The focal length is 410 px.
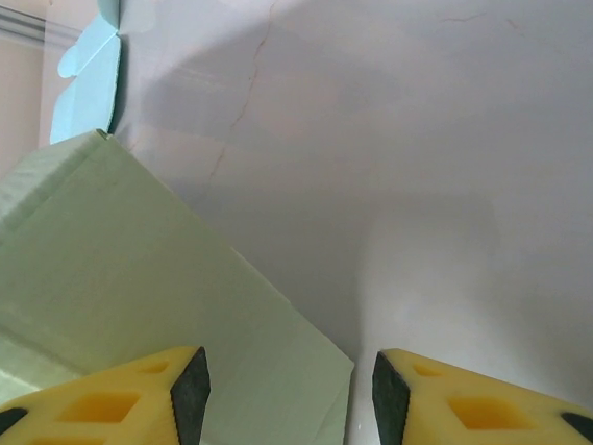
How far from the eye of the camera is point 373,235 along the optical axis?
0.434ft

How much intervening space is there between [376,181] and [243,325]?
2.44 inches

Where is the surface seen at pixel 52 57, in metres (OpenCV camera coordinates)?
(-0.362, -0.244, 0.590)

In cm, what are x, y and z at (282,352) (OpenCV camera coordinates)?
(-0.4, 3.6, 11.4)

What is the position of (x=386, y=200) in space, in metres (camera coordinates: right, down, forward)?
(0.028, -0.007, 0.129)

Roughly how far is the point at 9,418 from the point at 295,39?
0.508 feet

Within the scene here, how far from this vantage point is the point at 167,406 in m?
0.067

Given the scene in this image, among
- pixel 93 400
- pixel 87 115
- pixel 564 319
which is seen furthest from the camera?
pixel 87 115

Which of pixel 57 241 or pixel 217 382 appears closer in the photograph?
pixel 57 241

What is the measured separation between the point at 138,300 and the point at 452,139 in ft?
0.296

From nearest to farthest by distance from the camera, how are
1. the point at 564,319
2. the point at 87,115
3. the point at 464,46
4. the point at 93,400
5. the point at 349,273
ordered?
the point at 93,400 → the point at 564,319 → the point at 464,46 → the point at 349,273 → the point at 87,115

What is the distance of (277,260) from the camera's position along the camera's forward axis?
16.9 centimetres

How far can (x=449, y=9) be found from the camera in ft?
0.378

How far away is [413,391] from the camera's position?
0.071 metres

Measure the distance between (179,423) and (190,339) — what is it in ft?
0.075

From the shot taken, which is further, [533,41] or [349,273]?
[349,273]

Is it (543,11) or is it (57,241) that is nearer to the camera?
(57,241)

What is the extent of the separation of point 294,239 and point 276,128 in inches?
1.91

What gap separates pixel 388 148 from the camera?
0.129m

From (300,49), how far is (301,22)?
0.036ft

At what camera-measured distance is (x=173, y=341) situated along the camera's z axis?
9.1 cm

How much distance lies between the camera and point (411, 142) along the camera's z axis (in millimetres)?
123

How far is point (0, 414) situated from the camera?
0.061m
